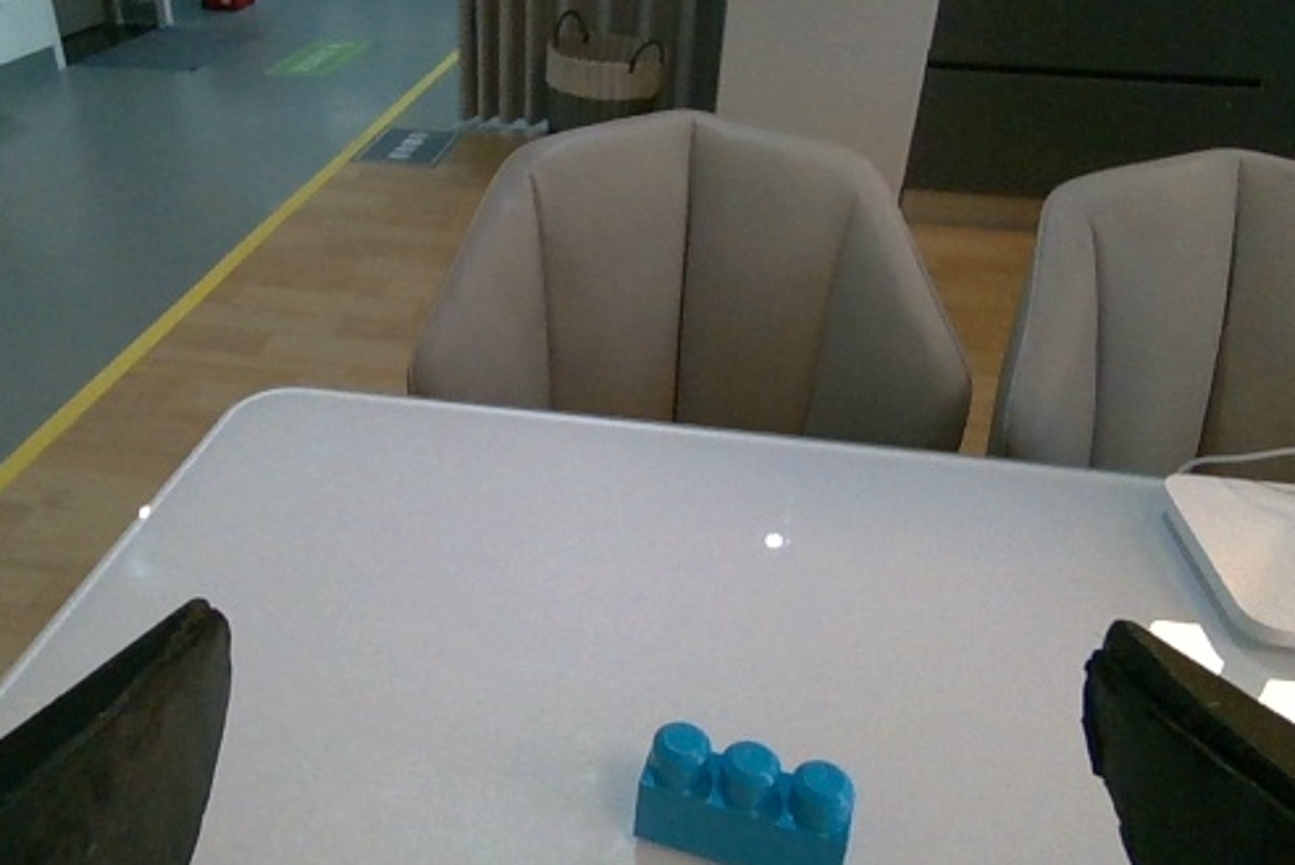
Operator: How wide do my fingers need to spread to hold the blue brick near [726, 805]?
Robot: Approximately 5.8 centimeters.
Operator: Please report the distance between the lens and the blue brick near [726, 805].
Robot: It's about 45.6 centimeters away.
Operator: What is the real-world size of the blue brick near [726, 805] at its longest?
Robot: 9.0 centimeters end to end.
